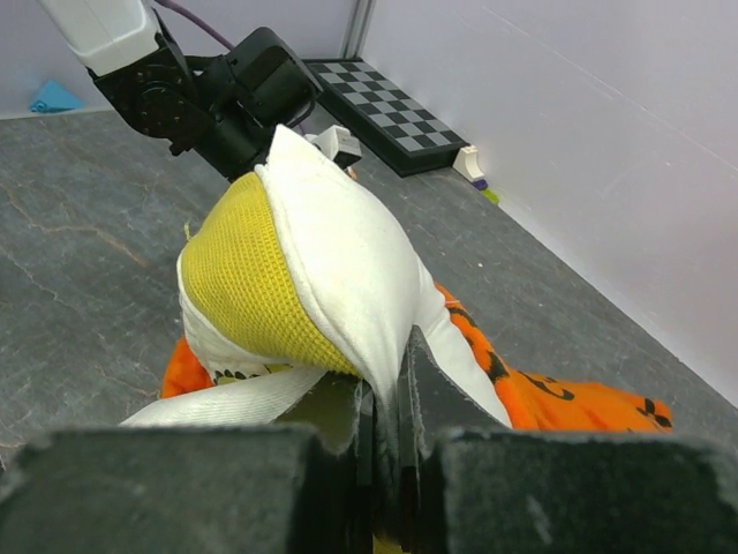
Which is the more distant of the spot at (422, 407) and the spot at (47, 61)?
the spot at (47, 61)
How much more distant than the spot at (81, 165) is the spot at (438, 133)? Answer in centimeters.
24.8 cm
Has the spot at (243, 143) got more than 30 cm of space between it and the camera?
yes
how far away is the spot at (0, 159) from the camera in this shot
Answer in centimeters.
57.8 cm
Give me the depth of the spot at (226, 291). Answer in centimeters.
11.6 cm
